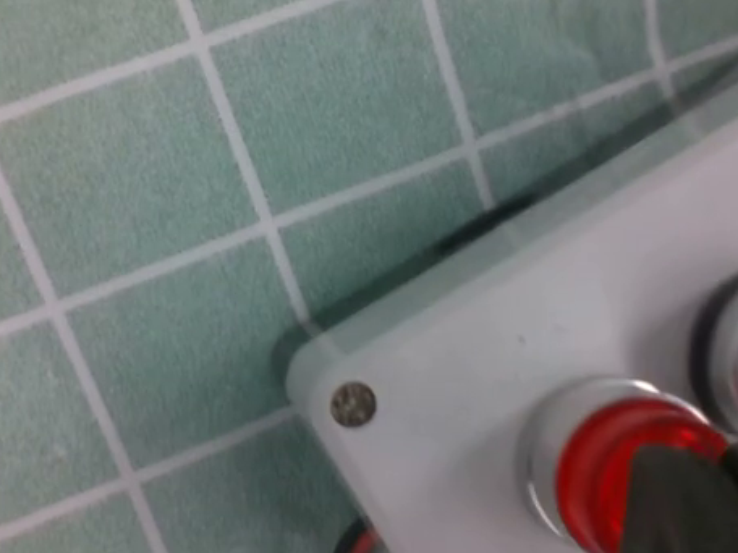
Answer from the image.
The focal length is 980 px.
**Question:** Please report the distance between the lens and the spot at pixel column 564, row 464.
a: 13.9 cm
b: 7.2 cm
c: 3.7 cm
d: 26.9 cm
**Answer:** a: 13.9 cm

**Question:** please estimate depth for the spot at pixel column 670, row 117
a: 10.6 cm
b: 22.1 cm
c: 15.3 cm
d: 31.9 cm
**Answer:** b: 22.1 cm

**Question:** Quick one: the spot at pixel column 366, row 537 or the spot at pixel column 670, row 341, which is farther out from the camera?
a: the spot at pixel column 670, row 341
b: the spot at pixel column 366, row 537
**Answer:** b: the spot at pixel column 366, row 537

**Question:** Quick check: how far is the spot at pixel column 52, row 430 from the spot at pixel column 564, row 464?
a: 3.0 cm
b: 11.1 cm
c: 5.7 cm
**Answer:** b: 11.1 cm

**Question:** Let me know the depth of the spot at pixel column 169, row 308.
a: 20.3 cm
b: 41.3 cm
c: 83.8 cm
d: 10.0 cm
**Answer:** a: 20.3 cm

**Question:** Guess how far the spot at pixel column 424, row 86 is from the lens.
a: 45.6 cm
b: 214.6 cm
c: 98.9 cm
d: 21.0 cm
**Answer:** d: 21.0 cm

